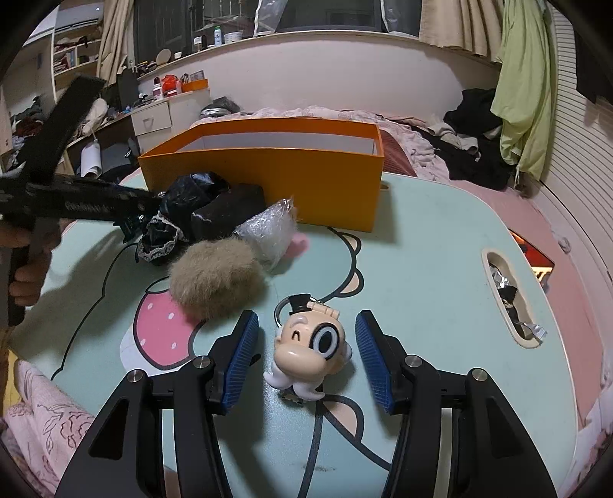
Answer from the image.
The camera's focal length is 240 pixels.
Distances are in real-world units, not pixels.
Give me the direct distance from point [116, 335] to point [294, 72].
145.2 centimeters
Give me the direct distance from point [365, 203] to point [240, 341].
12.8 centimeters
Give me the direct distance from point [254, 169] to point [169, 214].
7.3 centimeters
What depth does the camera see point [441, 326] at?
11.9 centimeters
How far does the camera sit from point [365, 203]?
16.7 centimeters
As seen in the photo, which lies farther from the camera: point [169, 214] or point [240, 341]?
point [169, 214]
Can you tell how far point [254, 169] is from the camera?
16.7 centimeters
Camera distance of point [116, 335]?
11.1 centimeters
